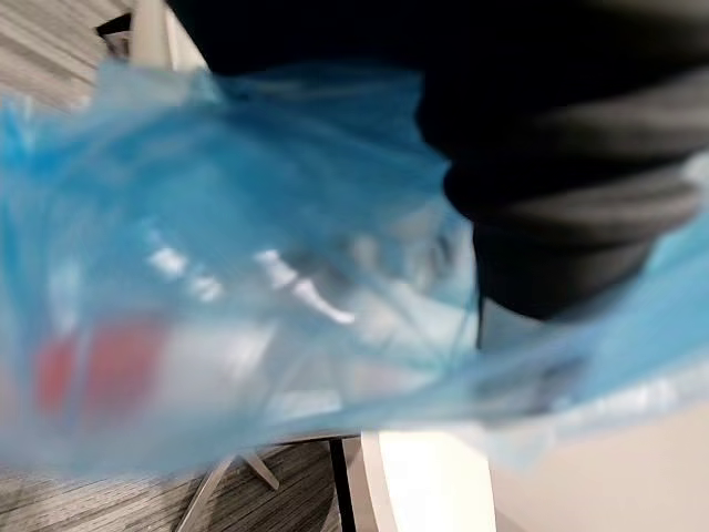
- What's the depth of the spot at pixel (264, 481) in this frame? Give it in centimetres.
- 85.5 centimetres.
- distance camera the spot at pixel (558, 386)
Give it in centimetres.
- 10.6 centimetres.
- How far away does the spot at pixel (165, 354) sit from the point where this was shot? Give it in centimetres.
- 10.9 centimetres.
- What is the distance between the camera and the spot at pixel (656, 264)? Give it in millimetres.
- 119 millimetres.
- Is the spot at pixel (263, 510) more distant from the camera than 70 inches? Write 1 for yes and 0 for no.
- 0
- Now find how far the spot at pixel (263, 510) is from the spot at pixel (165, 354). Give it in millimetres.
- 930 millimetres.
